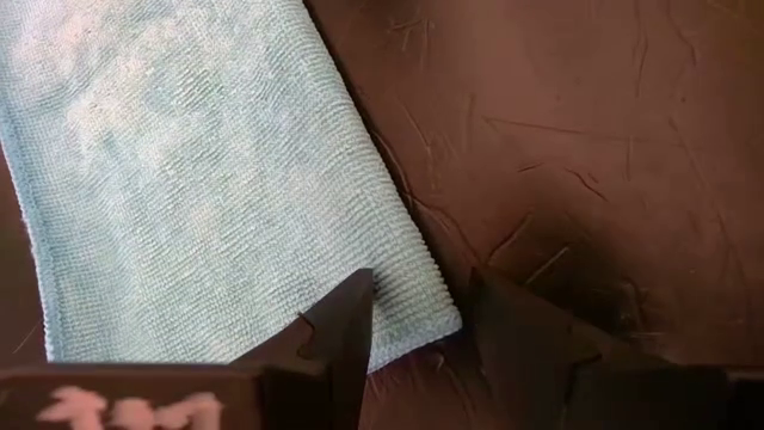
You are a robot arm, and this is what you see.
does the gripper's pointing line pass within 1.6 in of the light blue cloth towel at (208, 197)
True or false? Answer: false
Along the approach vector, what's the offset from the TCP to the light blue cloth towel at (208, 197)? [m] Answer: roughly 0.033 m
